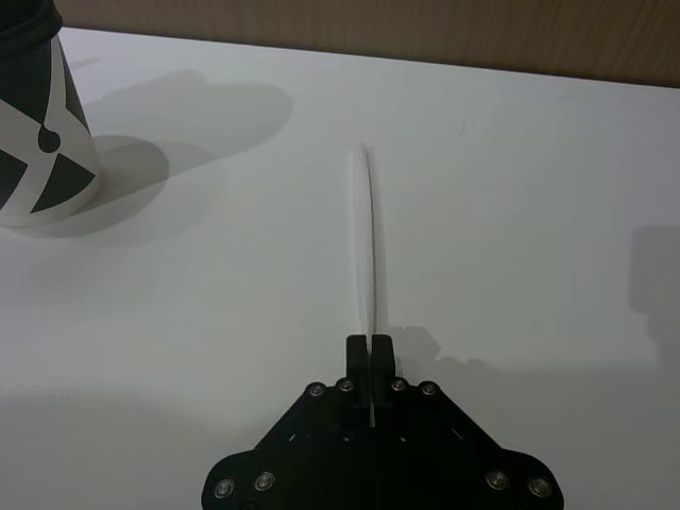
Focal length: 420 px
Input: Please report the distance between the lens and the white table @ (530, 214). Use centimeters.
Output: 24.7 cm
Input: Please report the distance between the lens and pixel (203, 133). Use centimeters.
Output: 28.5 cm
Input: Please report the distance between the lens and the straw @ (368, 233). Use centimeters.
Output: 22.8 cm
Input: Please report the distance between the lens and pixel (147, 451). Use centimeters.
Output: 15.4 cm
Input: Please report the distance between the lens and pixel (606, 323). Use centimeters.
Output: 19.9 cm
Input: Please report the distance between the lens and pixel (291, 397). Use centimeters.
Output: 16.9 cm
